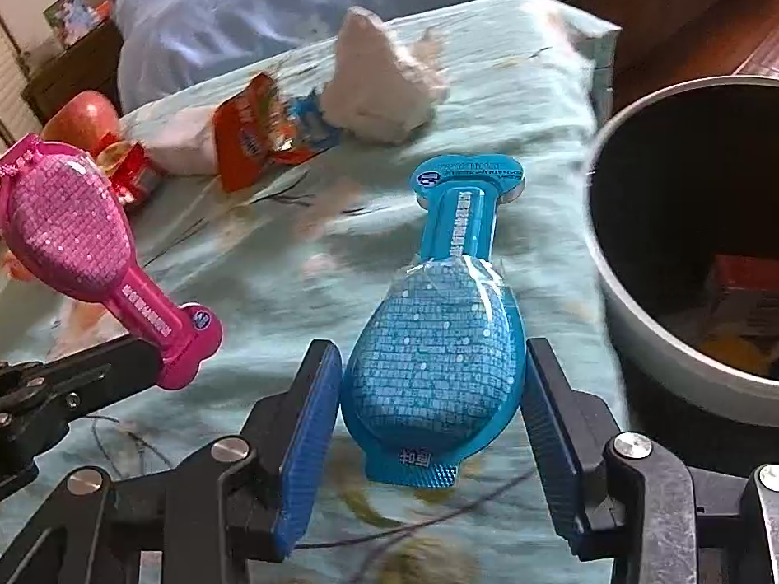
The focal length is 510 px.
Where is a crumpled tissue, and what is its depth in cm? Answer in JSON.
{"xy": [382, 85], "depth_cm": 25.3}
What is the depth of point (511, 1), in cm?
36.3
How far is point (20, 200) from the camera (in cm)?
12.3
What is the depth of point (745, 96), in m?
0.249
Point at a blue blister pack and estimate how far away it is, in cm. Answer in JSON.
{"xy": [443, 345], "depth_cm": 11.0}
